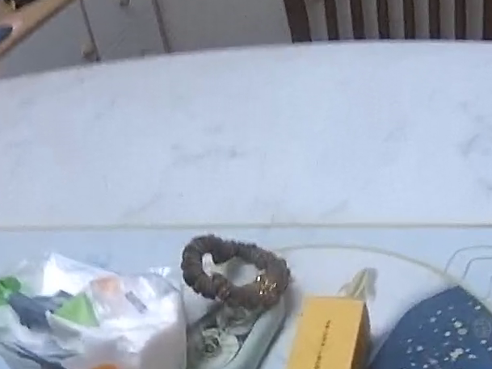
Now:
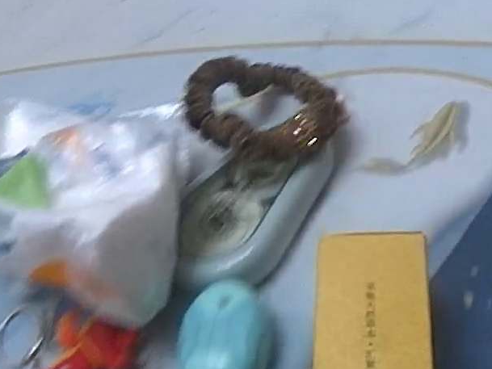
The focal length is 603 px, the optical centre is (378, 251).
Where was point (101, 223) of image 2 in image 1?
[142, 340]
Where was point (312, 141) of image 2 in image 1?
[272, 295]
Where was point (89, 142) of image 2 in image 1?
[123, 288]
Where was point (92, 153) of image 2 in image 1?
[127, 295]
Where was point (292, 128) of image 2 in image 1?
[259, 286]
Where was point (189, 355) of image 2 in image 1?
out of view
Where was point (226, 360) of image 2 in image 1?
out of view
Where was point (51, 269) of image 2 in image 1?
out of view
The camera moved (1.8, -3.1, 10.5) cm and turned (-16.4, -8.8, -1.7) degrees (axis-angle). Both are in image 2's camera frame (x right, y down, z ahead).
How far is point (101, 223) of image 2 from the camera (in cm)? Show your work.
In image 1: (142, 340)
Lens distortion: too large to triangulate
Estimated depth ≈ 17.3 cm
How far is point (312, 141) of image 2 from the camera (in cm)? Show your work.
In image 1: (272, 295)
Lens distortion: small
Without the rotation = (272, 295) rotated by (16.4, 8.8, 1.7) degrees = (366, 119)
Disparity in x = 366 - 312 = 54 px
Pixels from centre = 366 - 378 = -12 px
Depth = (focal length · move right - pixels from centre · move ahead) / disparity = (603 · 1.8 - (-12) · 10.5) / 54 = (1085.4 - (-126)) / 54 = 1211.4 / 54 = 22.4 cm
